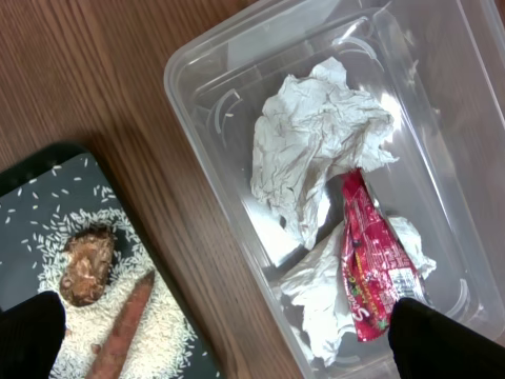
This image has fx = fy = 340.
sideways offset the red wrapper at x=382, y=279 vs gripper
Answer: Right 124 millimetres.
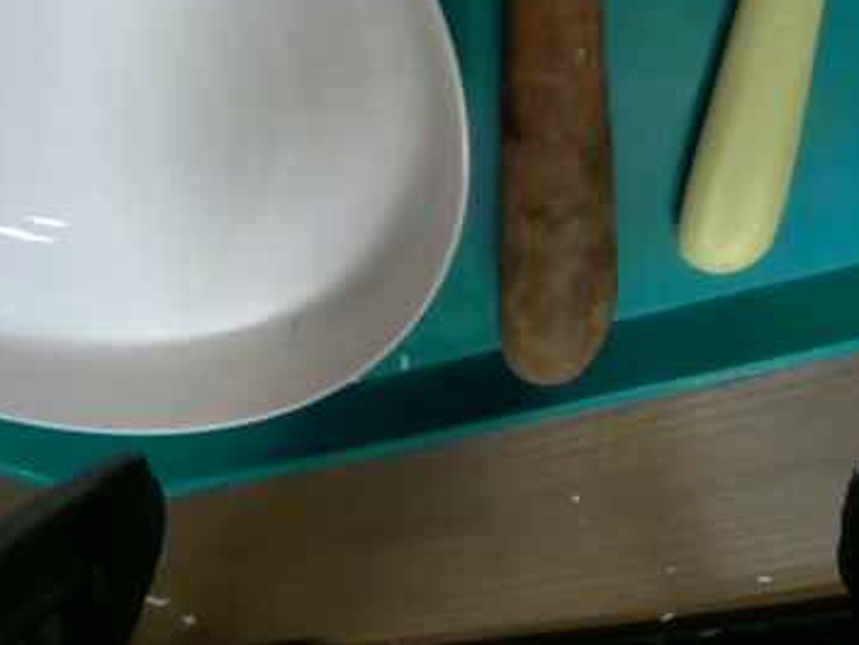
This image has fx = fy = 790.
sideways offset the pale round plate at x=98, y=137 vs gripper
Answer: Left 86 millimetres.
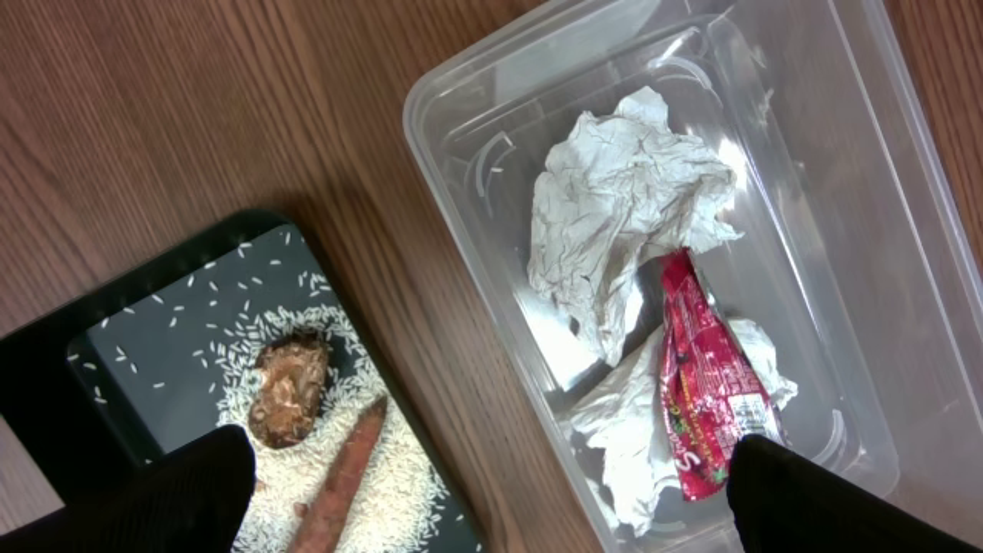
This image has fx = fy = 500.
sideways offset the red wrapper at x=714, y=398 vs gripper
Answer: Right 121 millimetres.
